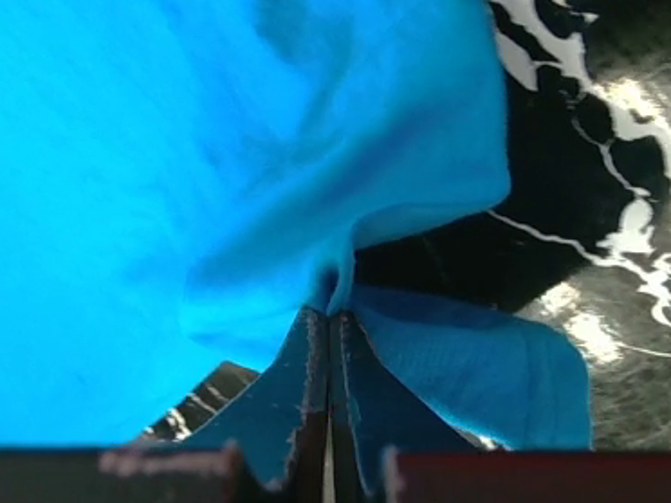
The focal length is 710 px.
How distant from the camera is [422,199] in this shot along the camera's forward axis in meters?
0.19

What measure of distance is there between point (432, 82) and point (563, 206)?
0.160ft

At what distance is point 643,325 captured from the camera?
19.6 centimetres

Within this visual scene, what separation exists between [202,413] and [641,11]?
30.3cm

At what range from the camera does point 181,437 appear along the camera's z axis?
417mm

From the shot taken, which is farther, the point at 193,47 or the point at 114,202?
the point at 114,202

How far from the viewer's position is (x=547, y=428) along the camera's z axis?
0.556 feet

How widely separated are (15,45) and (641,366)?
25.6 cm

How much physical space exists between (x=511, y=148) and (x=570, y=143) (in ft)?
0.05

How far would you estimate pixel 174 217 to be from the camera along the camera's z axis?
28.1 centimetres

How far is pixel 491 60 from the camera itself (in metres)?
0.17

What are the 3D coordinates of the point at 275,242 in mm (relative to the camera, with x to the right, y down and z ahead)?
(-19, -3, 228)

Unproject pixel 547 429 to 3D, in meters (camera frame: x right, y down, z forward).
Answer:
(0.051, 0.043, 0.169)

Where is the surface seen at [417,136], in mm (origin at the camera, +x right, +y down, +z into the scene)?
(22, -31, 186)

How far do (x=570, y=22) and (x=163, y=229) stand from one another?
0.19 meters

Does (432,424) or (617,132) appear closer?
(432,424)

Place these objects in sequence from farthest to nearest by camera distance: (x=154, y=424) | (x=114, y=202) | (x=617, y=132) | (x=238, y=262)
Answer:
1. (x=154, y=424)
2. (x=114, y=202)
3. (x=238, y=262)
4. (x=617, y=132)

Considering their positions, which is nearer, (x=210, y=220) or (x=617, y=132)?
(x=617, y=132)

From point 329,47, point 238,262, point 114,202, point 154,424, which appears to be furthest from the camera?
point 154,424

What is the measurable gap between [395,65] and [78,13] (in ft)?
0.42

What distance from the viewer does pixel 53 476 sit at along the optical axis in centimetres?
3.4

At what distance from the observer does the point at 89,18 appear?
0.24 meters

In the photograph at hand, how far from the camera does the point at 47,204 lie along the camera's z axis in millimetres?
338
